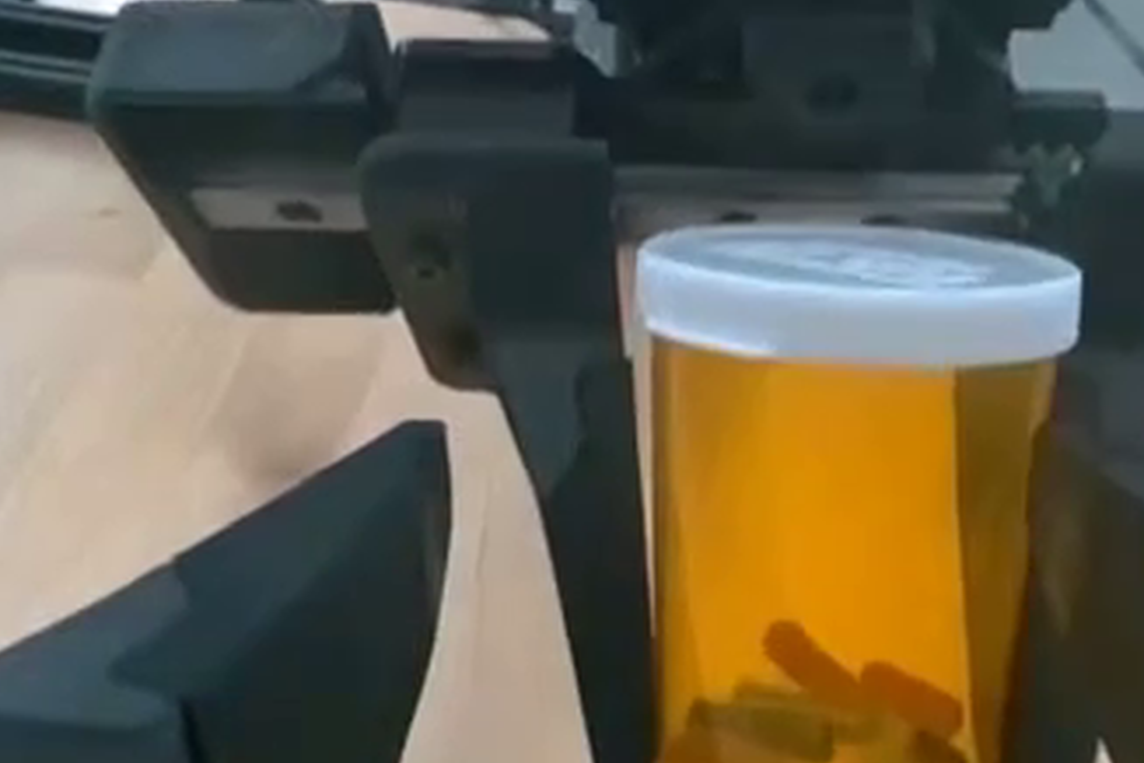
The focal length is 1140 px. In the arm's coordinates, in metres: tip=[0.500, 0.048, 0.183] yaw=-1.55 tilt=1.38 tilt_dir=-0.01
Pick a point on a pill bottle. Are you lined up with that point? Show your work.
Pill bottle: pixel (858, 344)
Going straight down, the gripper lands at: (744, 507)
Error right in the picture ≈ 0.006 m
Error up in the picture ≈ -0.002 m
Picture right, in the arm's axes = (cos(yaw), sin(yaw)) = (cos(-1.55), sin(-1.55)) = (0.021, -1.000)
Picture up, in the arm's axes = (-sin(yaw), cos(yaw)) = (1.000, 0.021)
Move = error right · picture right + error up · picture up = 0.006 · (0.021, -1.000) + (-0.002) · (1.000, 0.021) = (-0.002, -0.006) m
Goal = tip + move = (0.500, 0.048) + (-0.002, -0.006) = (0.498, 0.042) m
Length of the move = √((-0.002)² + (-0.006)²) = 0.006 m
Lined up (within 0.02 m)? 0.006 < 0.02, so yes
